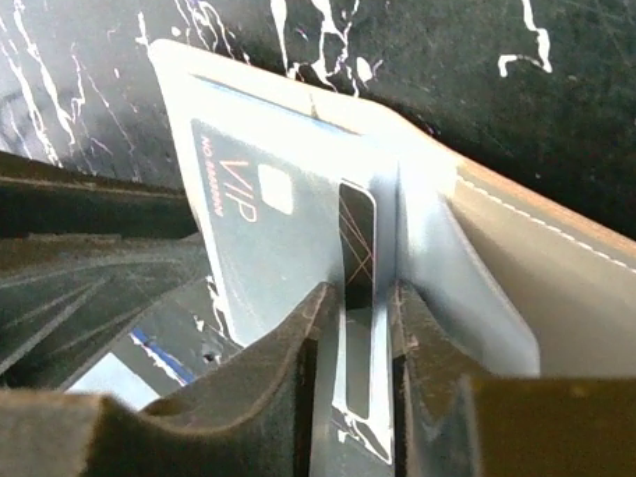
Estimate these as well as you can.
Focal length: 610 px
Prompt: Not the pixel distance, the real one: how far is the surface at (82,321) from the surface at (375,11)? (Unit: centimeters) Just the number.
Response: 13.6

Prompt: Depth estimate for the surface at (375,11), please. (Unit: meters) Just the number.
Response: 0.118

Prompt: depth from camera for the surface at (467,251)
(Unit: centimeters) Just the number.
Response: 11.8

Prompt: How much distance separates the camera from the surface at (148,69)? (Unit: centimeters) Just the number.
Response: 19.8

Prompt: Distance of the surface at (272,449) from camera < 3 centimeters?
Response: No

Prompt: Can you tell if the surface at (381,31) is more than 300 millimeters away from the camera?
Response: No

